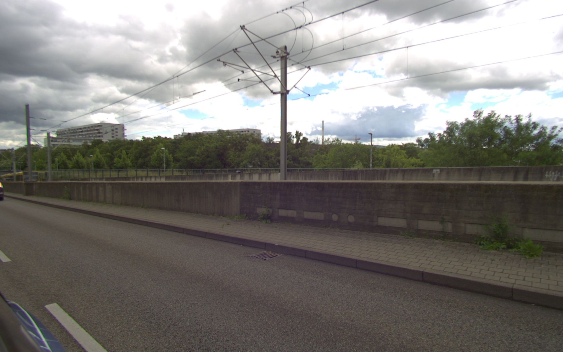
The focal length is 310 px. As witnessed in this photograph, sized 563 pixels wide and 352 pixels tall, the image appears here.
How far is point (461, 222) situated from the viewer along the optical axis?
544cm

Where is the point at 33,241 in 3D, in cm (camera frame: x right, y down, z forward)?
(-602, 154, 773)

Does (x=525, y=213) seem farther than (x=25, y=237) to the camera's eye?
No

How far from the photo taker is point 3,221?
459 inches

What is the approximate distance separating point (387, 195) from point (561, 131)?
21.9 m

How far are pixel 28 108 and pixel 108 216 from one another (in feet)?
68.8

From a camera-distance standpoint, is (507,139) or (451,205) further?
(507,139)

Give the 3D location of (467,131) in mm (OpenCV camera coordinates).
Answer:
(12939, -3020, 21612)

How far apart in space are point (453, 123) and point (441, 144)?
1.94 metres

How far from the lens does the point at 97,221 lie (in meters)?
11.1

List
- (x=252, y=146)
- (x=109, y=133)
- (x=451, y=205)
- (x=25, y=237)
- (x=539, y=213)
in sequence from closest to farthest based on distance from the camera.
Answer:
(x=539, y=213), (x=451, y=205), (x=25, y=237), (x=109, y=133), (x=252, y=146)

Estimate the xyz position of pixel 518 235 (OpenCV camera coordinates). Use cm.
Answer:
(373, 91, 491)

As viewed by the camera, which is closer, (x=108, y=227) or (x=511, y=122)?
(x=108, y=227)

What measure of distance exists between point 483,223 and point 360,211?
87.1 inches

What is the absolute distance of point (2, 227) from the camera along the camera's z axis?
10.3 metres

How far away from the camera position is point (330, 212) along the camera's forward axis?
7.12 m

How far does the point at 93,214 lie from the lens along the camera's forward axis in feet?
41.3

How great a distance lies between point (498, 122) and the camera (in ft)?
72.2

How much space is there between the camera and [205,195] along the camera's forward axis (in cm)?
1009

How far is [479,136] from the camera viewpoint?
20789 mm

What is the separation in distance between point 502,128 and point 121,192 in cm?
2510

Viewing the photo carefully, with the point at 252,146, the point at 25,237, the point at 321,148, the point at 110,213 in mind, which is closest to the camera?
the point at 25,237

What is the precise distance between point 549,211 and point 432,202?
5.43 feet
